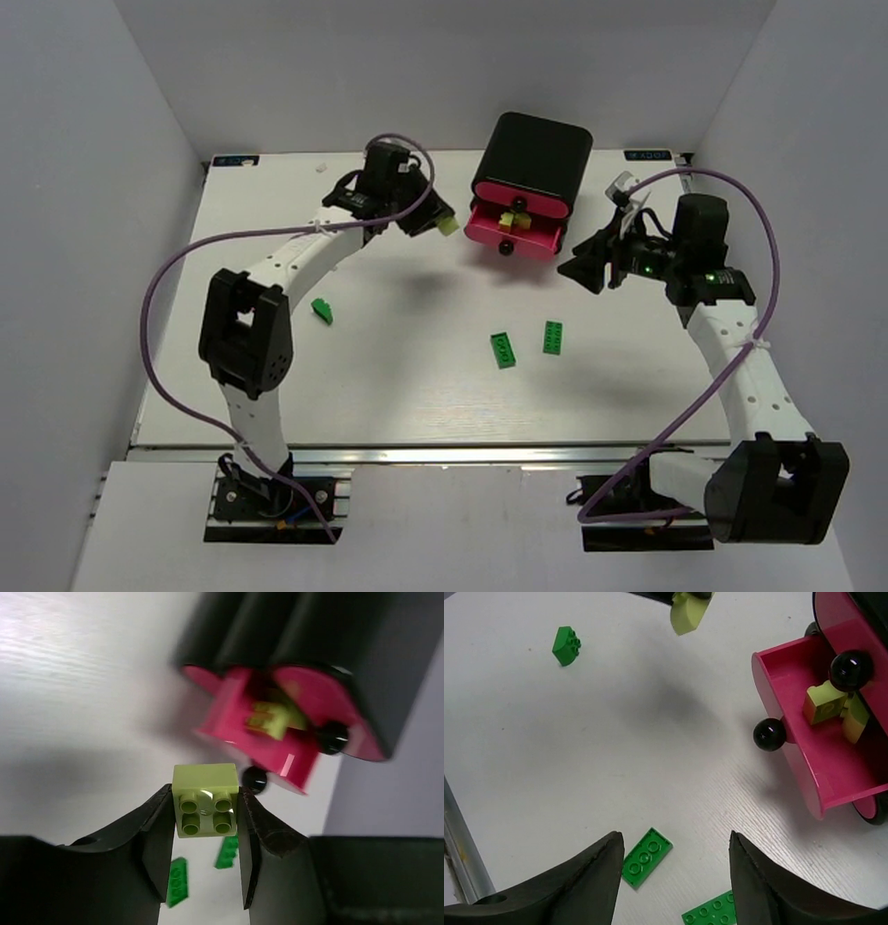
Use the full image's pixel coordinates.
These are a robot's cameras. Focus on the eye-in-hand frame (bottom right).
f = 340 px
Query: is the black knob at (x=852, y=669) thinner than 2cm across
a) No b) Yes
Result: a
